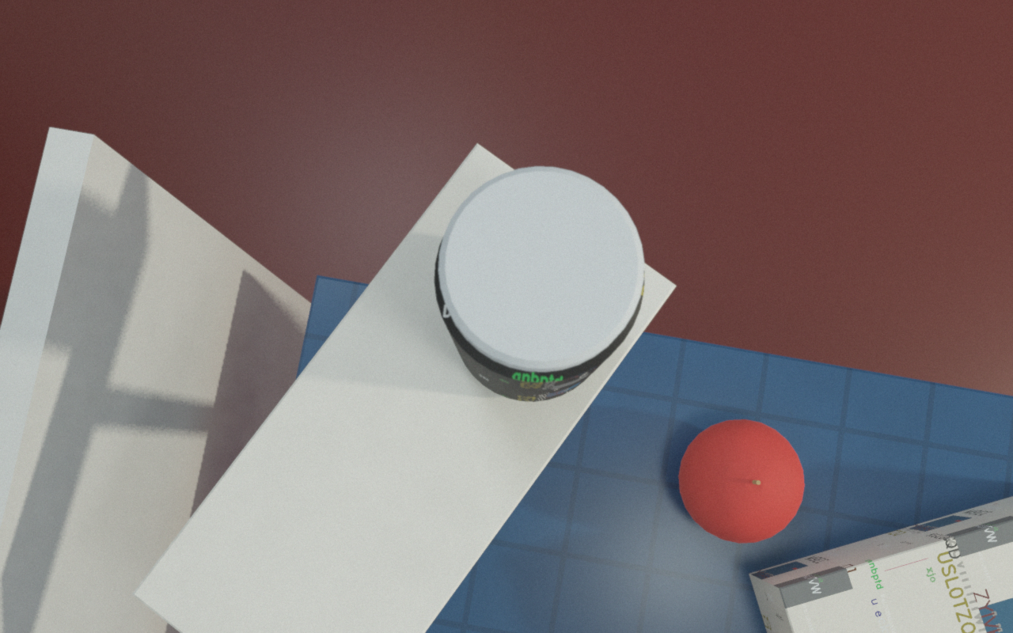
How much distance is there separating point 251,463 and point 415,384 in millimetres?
74

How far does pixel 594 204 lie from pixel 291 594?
0.716 feet

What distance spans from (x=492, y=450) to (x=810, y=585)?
26.0 centimetres

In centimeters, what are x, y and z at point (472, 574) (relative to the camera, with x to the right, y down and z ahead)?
(-2.2, 16.6, 65.7)

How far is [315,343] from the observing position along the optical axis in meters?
0.677

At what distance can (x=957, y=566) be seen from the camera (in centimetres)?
58.4

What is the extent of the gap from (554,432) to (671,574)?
0.276m

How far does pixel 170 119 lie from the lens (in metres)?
1.389

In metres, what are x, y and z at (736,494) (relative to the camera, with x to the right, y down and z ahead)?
(0.134, 0.104, 0.597)

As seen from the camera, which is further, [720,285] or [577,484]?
[720,285]

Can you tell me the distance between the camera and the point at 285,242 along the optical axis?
53.79 inches

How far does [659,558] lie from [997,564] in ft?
0.646

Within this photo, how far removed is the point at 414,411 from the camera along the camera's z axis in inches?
16.67

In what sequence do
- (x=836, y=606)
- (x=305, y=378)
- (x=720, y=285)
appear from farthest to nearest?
(x=720, y=285), (x=836, y=606), (x=305, y=378)

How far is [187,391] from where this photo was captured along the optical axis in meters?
0.638

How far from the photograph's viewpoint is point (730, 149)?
138.3 centimetres

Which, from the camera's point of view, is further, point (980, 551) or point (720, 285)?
point (720, 285)

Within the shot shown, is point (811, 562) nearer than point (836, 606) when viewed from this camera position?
No

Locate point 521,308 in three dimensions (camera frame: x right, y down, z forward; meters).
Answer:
(0.004, -0.002, 0.291)

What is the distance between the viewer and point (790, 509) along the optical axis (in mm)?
605

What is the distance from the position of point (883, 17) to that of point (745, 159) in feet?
0.920

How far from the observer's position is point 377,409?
0.424m

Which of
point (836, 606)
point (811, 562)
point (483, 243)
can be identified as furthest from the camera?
point (811, 562)
